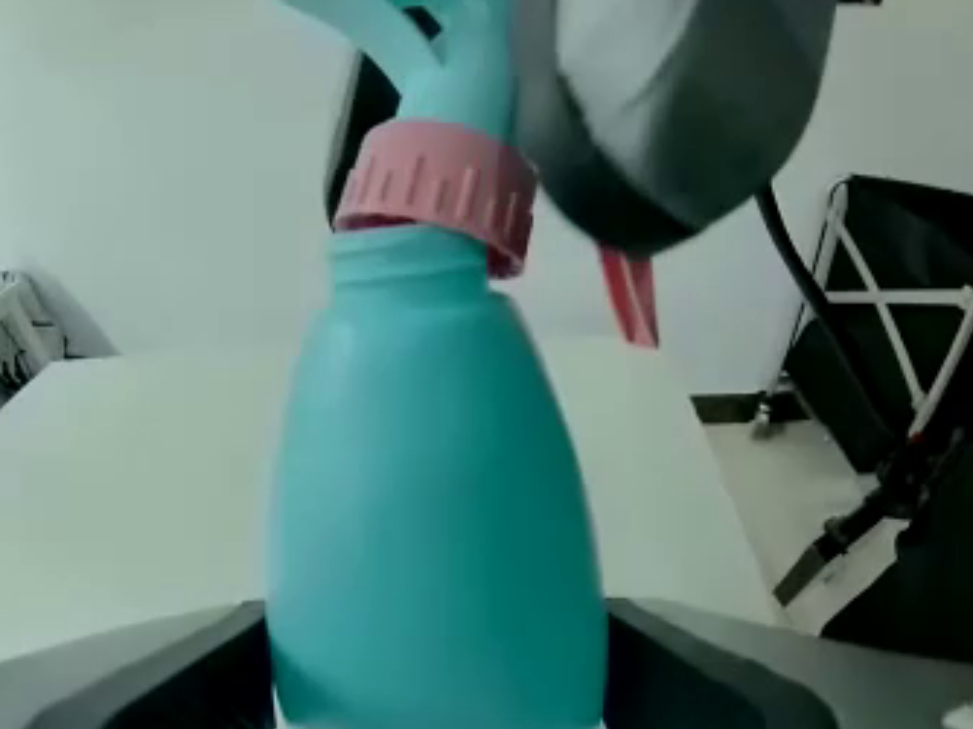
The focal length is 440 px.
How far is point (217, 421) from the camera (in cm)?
36.9
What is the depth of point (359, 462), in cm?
7.6
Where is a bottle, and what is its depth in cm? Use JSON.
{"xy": [435, 622], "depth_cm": 7.3}
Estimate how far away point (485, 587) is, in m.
0.07
